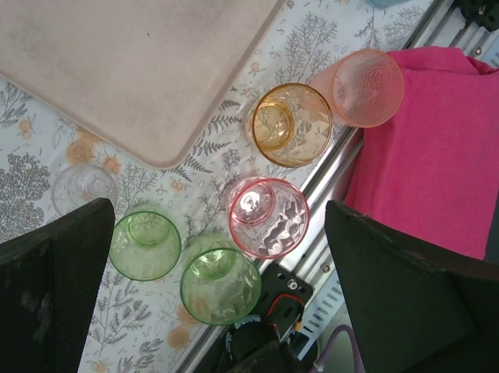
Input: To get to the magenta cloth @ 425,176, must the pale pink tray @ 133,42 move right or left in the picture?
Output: Right
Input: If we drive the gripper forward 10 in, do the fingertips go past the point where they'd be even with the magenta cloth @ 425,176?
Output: Yes
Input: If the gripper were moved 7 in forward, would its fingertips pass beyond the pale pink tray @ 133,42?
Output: No
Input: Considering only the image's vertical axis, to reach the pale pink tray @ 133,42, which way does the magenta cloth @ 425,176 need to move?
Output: Up
